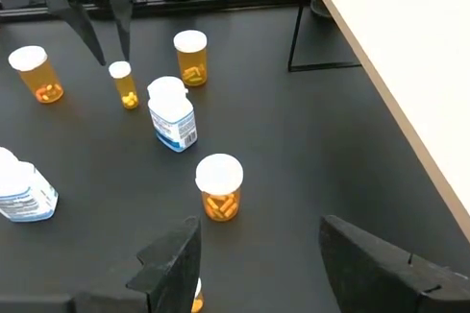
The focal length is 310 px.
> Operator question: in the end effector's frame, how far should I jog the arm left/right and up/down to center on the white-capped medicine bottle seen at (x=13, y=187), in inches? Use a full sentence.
The alignment correction needed for the white-capped medicine bottle seen at (x=13, y=187) in gripper coordinates is 8.6 inches left and 2.4 inches down.
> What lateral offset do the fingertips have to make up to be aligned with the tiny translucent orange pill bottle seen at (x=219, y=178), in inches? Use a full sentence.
The lateral offset of the tiny translucent orange pill bottle seen at (x=219, y=178) from the gripper fingertips is 0.8 inches left.
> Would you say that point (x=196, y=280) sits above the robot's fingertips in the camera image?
No.
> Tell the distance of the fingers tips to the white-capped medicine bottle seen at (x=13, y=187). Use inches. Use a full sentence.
Measured from the fingertips, the white-capped medicine bottle seen at (x=13, y=187) is 11.3 inches away.
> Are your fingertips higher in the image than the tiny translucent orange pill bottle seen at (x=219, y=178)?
No.
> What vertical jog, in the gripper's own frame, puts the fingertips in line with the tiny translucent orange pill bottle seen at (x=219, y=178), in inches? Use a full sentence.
In the end effector's frame, the vertical correction needed to align with the tiny translucent orange pill bottle seen at (x=219, y=178) is 2.0 inches down.
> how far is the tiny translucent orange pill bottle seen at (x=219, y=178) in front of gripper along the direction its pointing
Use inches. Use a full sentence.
The axial distance from the jaws to the tiny translucent orange pill bottle seen at (x=219, y=178) is 7.0 inches.
